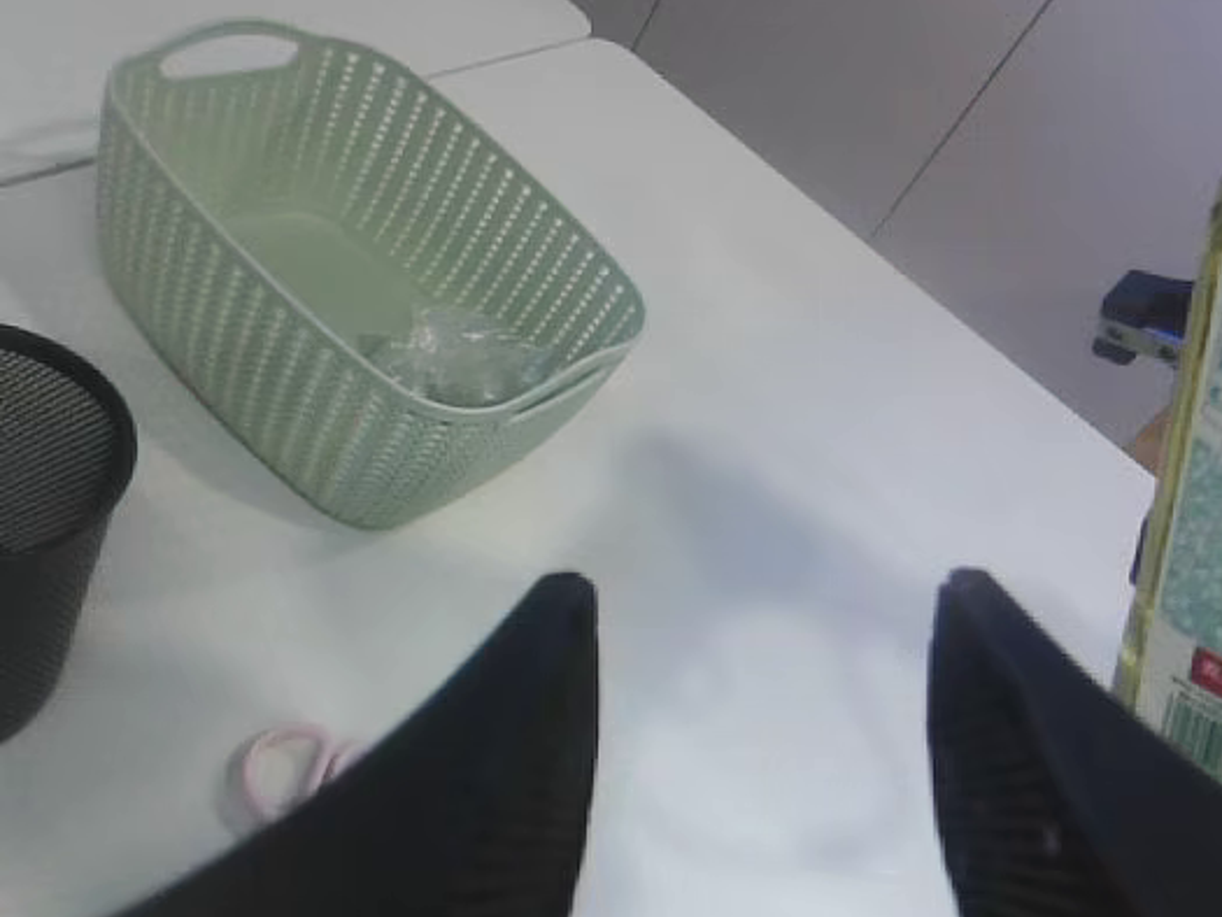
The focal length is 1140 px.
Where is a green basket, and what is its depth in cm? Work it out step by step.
Location: (282, 94)
Edge pixels: (194, 392), (469, 117)
Apparent size = √((469 − 194)² + (392 − 117)²) = 389 px
True size ≈ 17.4 cm
Depth = focal length × true size ÷ apparent size = 1140 × 17.4 ÷ 389 = 51.0 cm
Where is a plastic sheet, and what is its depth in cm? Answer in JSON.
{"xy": [455, 354], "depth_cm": 49.6}
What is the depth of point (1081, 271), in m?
1.365
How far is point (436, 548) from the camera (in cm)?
47.1
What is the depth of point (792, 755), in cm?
48.9
